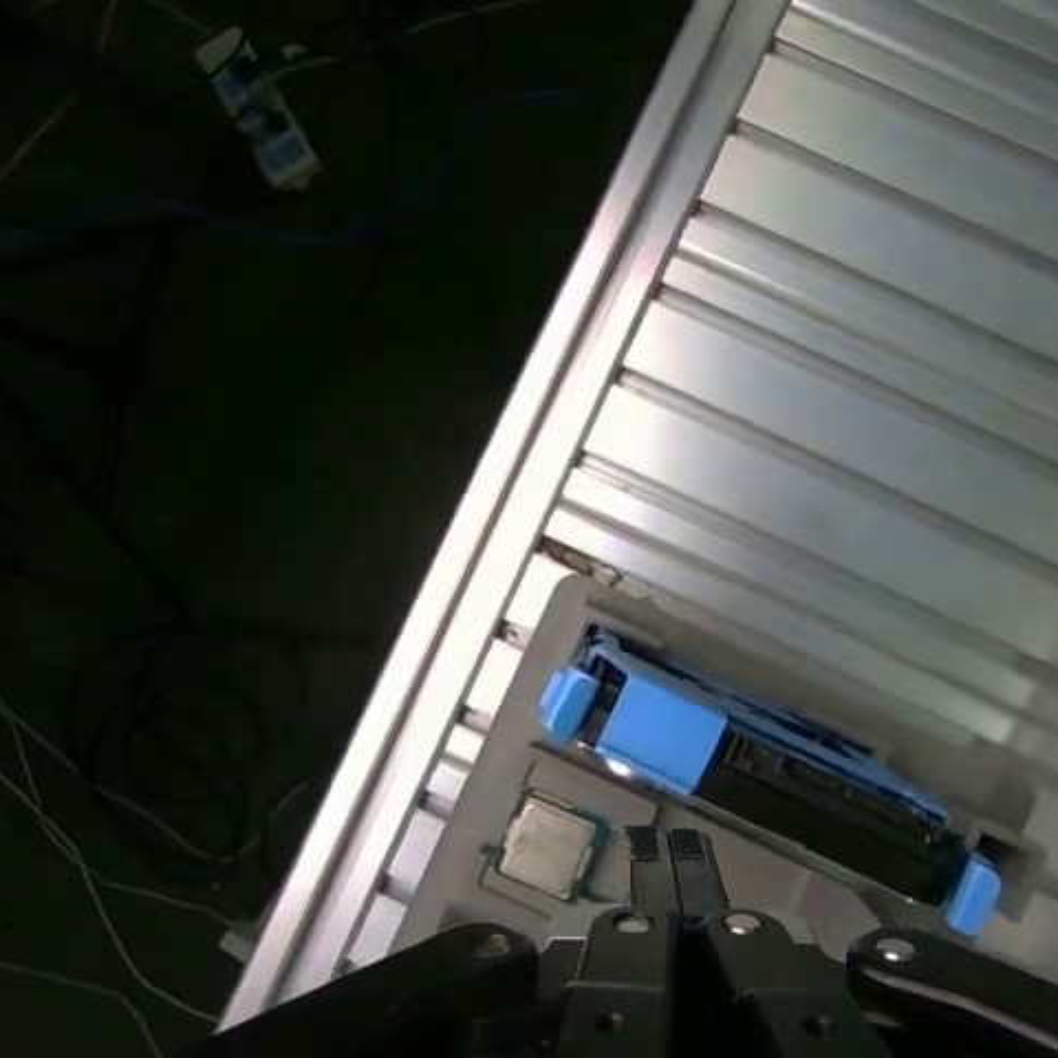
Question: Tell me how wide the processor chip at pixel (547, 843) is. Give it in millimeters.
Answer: 35

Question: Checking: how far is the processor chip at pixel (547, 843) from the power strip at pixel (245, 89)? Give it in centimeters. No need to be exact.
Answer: 121

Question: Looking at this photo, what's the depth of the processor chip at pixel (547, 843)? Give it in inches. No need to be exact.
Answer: 14

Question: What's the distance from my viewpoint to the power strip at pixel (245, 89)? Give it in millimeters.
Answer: 1184

